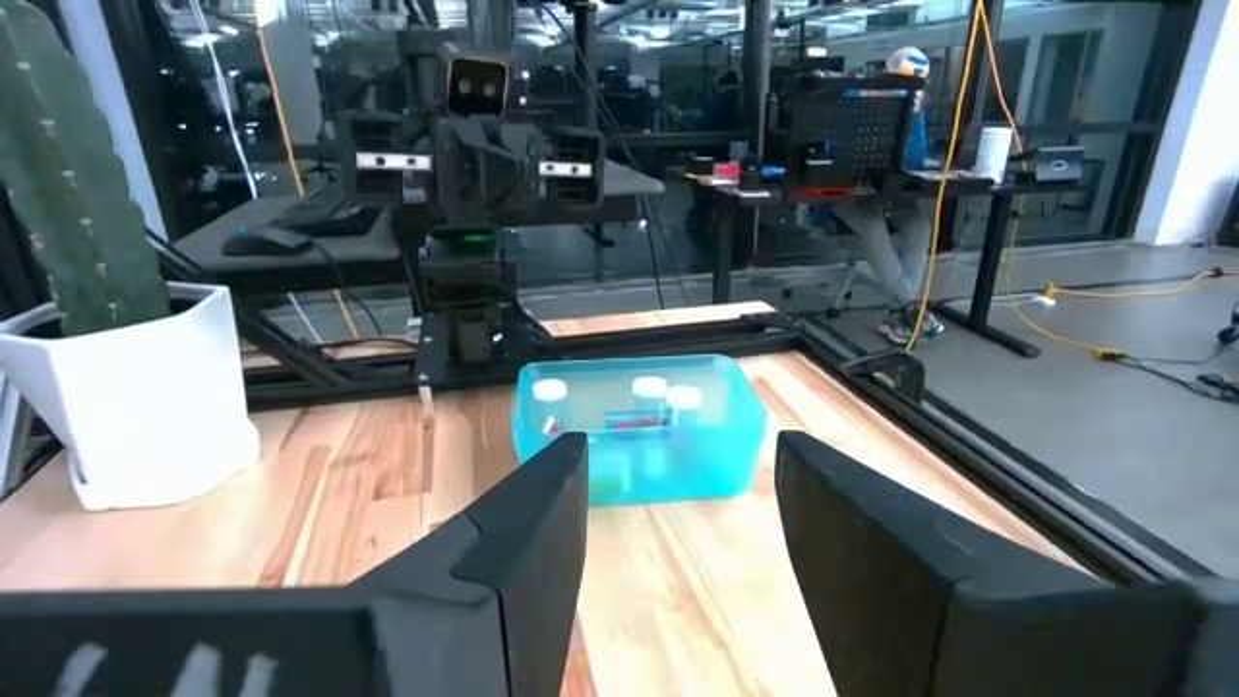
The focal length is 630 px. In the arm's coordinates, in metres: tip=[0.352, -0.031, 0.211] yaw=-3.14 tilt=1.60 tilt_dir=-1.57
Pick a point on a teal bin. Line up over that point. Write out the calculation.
Teal bin: pixel (668, 413)
Going straight down, the gripper lands: below the image
Error right in the image ~ 0.015 m
Error up in the image ~ 0.330 m
Image right, in the arm's axes = (cos(yaw), sin(yaw)) = (cos(-3.14), sin(-3.14)) = (-1.000, -0.002)
Image up, in the arm's axes = (-sin(yaw), cos(yaw)) = (0.002, -1.000)
Move = error right * image right + error up * image up = 0.015 * (-1.000, -0.002) + 0.330 * (0.002, -1.000) = (-0.014, -0.330) m
Goal = tip + move = (0.352, -0.031) + (-0.014, -0.330) = (0.338, -0.361) m
Distance to move = sqrt((-0.014)**2 + (-0.330)**2) = 0.330 m
Lined up before moving (within 0.02 m)? 0.330 >= 0.02, so no
